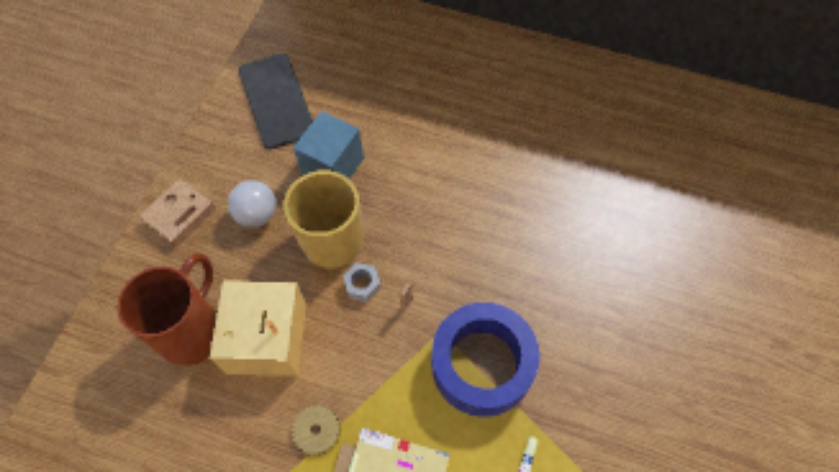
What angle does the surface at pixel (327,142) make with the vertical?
roughly 89 degrees
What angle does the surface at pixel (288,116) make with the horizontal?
roughly 0 degrees
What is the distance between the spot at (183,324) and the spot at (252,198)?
roughly 18.1 centimetres
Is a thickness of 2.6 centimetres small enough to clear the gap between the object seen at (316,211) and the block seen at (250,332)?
yes
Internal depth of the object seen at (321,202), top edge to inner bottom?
roughly 9.1 centimetres
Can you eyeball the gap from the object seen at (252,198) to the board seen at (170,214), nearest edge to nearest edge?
roughly 2.6 centimetres
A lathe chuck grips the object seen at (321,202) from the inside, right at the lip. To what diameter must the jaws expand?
roughly 7.4 centimetres
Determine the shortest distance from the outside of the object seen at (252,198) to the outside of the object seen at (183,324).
roughly 6.6 centimetres
